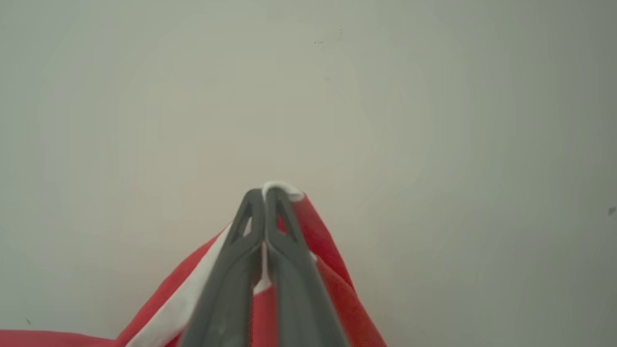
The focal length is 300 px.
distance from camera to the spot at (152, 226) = 30.7 cm
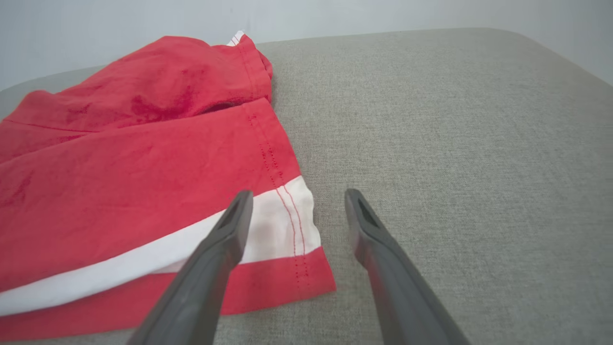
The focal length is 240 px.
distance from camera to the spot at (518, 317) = 10.3 cm
